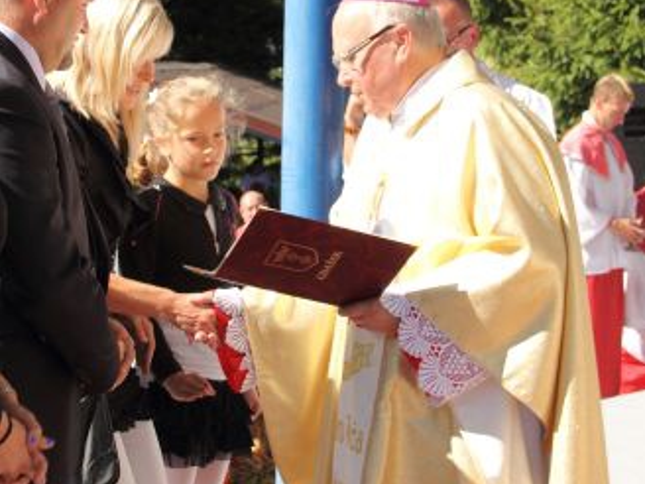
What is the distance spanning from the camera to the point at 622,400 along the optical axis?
880cm

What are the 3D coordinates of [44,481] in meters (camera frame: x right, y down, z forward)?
(-0.49, 0.42, 2.71)

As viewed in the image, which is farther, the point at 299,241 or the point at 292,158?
the point at 292,158

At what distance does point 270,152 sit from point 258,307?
25.0 meters

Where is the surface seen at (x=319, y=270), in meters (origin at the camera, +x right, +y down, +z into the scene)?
(-0.01, 0.06, 3.46)

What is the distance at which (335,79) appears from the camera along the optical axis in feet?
18.2

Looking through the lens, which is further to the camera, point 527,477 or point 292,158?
point 292,158

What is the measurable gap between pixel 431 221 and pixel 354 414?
52 cm

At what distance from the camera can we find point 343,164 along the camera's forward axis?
5.76 meters

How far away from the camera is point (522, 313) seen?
3625 millimetres

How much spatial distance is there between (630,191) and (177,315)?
6.81m

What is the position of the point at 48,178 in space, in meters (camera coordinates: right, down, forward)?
(-0.51, -0.12, 2.89)

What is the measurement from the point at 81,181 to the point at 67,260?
0.56 meters

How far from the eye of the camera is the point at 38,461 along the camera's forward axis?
2.68m

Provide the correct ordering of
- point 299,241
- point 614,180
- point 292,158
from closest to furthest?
point 299,241 < point 292,158 < point 614,180

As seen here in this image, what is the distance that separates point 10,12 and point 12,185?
0.43 metres

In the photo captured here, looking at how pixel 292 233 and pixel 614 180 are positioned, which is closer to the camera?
pixel 292 233

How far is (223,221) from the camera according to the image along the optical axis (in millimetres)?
4375

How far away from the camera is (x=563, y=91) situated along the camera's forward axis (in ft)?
65.0

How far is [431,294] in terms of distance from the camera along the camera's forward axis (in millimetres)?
3574

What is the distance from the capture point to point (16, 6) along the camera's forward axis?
3076 millimetres

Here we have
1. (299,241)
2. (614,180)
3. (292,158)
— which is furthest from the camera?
(614,180)

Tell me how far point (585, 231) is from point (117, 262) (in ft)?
20.5
